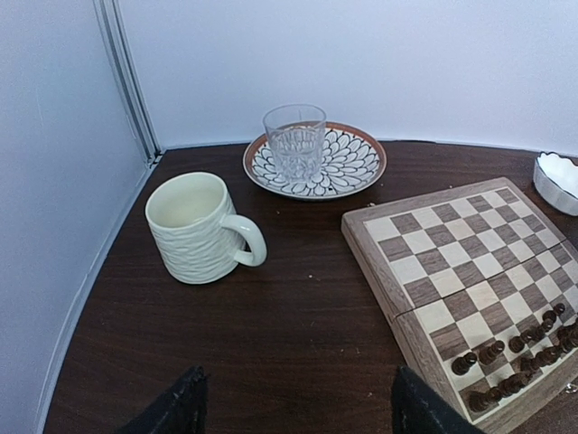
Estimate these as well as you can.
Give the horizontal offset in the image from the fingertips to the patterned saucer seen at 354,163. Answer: Right by 8.2 centimetres
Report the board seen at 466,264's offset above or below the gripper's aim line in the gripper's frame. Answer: Down by 7.1 centimetres
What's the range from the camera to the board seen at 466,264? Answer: 29.2 centimetres
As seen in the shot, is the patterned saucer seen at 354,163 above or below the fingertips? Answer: Above
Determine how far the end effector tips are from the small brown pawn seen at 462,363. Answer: 18.4 centimetres
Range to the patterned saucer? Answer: 45.2 centimetres
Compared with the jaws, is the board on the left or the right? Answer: Right
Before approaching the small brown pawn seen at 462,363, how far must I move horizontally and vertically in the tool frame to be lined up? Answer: Right by 13.3 centimetres / down by 10.0 centimetres
